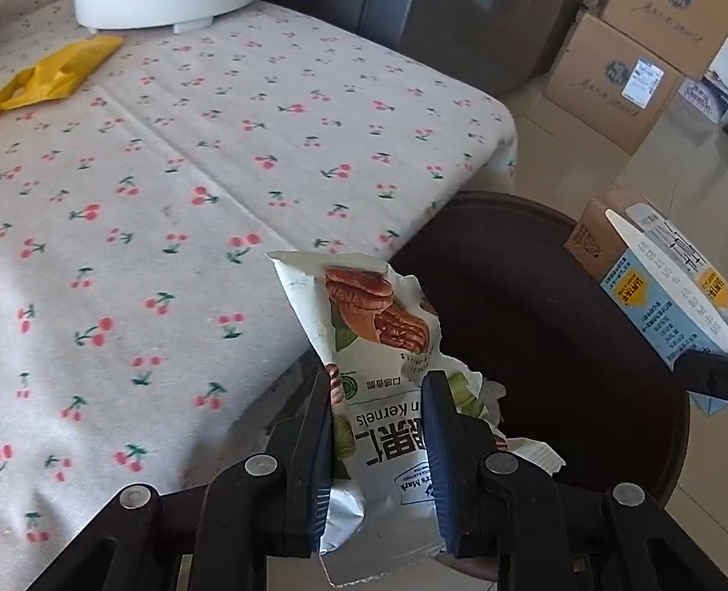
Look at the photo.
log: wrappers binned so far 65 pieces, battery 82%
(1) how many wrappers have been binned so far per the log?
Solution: 65 pieces
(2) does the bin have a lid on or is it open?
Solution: It's open, with no lid on top.
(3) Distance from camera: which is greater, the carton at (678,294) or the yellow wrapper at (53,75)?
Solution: yellow wrapper
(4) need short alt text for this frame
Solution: A black two-finger gripper holds a crumpled nut packet beside a cherry-print tablecloth and a dark round bin.
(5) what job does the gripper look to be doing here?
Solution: It looks like it's clearing rubbish off the table into a bin.
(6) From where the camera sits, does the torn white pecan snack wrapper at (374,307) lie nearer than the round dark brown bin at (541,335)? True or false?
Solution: True
